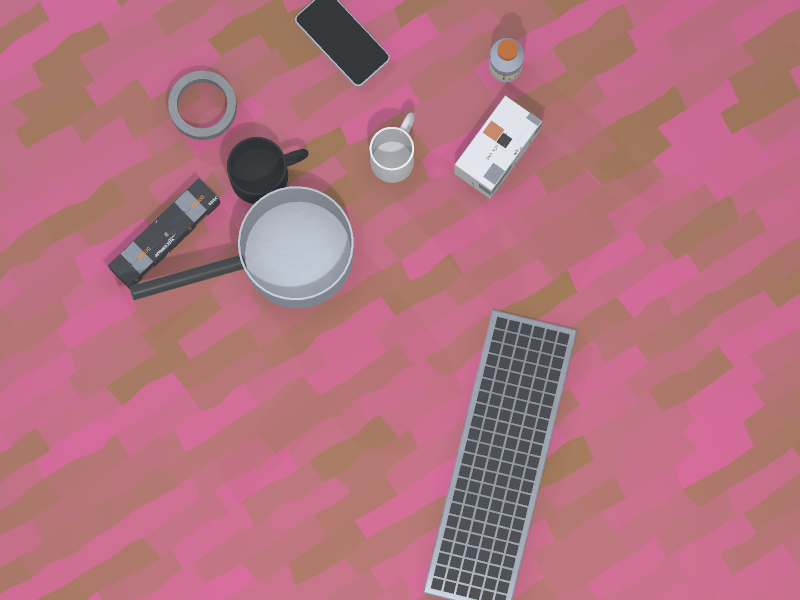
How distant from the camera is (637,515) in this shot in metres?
4.574

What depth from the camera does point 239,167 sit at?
15.273 feet

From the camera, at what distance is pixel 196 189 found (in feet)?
15.146

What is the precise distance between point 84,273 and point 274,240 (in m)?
0.289

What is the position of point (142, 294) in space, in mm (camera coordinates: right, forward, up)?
(-375, 4508, 8)

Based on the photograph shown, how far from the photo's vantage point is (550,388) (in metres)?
4.587

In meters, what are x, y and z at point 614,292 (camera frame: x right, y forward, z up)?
(0.321, 4.627, 0.011)

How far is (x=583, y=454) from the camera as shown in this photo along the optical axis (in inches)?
180.66

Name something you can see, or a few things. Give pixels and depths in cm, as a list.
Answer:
- mug [393, 152]: 465.8 cm

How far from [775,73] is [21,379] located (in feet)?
4.014

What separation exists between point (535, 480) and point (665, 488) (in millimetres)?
194

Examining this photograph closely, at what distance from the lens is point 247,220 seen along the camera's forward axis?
4569 mm

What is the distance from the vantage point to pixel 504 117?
15.088 feet

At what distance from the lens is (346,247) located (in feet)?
15.208

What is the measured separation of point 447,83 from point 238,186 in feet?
1.156
